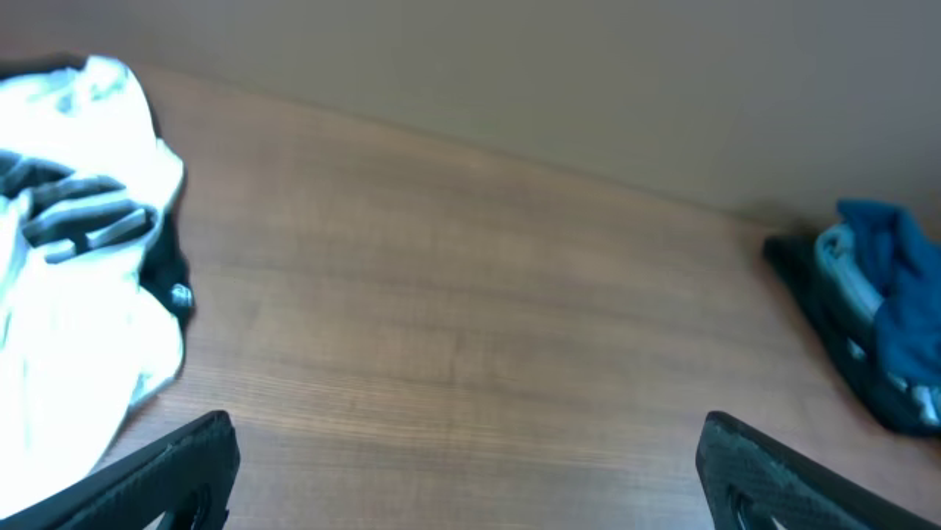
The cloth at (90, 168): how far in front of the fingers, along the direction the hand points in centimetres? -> 29.9
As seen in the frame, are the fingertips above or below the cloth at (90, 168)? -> below
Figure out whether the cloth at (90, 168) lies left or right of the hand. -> left
